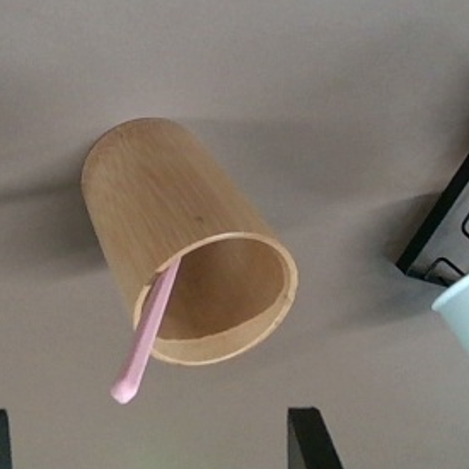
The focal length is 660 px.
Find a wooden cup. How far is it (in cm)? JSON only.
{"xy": [161, 200], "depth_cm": 31.9}
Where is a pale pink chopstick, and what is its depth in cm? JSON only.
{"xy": [123, 391], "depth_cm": 21.4}
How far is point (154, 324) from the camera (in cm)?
24.4
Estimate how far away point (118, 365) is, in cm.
48.7
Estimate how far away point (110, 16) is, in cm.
35.4
